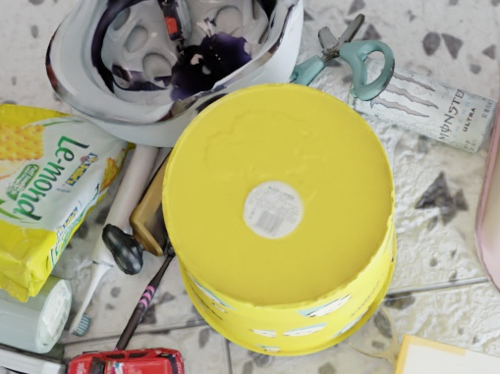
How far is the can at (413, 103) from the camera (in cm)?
93.6
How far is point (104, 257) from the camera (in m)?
0.954
